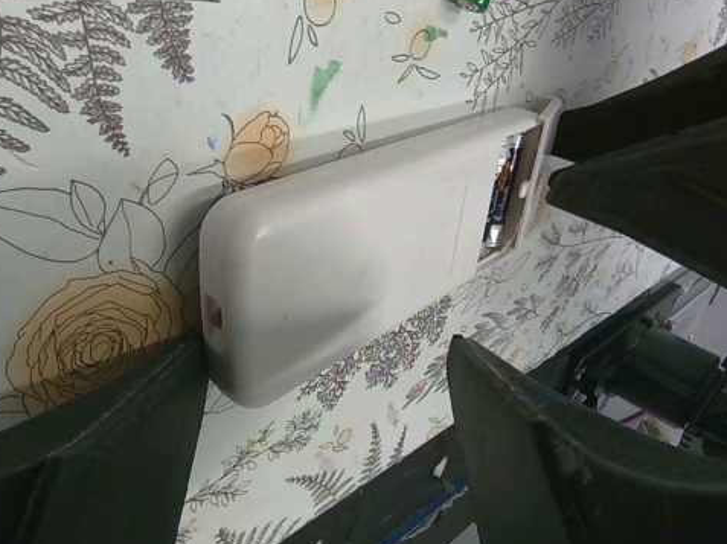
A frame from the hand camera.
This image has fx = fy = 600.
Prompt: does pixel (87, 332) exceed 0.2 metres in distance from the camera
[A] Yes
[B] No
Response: B

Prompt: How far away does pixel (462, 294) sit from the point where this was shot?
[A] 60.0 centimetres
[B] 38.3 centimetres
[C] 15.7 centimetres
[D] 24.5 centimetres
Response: D

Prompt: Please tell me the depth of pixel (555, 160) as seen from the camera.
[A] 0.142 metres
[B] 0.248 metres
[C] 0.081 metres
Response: B

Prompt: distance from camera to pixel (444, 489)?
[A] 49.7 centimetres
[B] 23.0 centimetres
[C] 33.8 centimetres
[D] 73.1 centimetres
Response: C

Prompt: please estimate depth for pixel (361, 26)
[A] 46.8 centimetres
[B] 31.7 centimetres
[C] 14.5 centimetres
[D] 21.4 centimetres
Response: C

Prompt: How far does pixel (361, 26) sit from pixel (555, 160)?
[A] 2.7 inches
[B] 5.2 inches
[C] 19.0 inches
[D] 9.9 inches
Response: B

